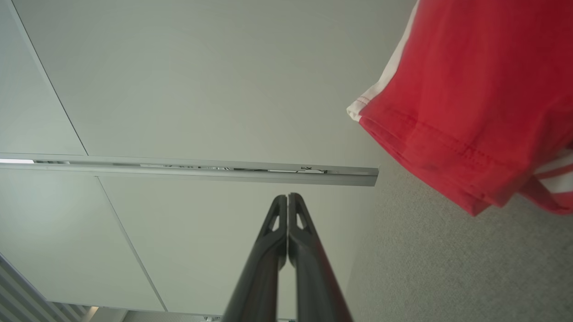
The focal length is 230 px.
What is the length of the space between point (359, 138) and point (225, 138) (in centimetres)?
42.6

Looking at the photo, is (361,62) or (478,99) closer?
(478,99)

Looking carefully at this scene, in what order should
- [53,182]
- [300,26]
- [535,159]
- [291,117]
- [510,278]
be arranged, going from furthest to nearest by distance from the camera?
[53,182] → [291,117] → [300,26] → [510,278] → [535,159]

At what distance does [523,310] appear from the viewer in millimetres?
135

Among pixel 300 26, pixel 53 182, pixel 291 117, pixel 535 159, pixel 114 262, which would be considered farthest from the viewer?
pixel 114 262

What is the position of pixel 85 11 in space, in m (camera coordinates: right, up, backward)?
(-0.523, 0.390, -0.586)

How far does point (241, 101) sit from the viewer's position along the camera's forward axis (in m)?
0.676

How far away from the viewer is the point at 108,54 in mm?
635

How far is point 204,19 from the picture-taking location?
1.910 ft

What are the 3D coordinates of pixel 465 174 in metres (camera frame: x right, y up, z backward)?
(0.094, -0.007, -0.117)

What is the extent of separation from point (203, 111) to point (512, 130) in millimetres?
705

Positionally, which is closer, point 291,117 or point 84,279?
point 291,117

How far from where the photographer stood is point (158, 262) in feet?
3.467

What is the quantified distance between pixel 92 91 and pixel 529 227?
964 mm

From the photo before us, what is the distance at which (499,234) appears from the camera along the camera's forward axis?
16.0 centimetres

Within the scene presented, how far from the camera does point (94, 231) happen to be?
985mm

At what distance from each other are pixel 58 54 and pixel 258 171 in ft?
2.201

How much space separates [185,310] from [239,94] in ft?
4.178

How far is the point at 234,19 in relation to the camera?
577 mm

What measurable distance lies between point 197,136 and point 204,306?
1054 mm

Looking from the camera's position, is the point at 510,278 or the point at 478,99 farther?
the point at 510,278

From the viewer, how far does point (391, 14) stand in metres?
0.554

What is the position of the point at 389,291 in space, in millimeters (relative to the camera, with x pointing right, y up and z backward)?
(156, -197, -325)
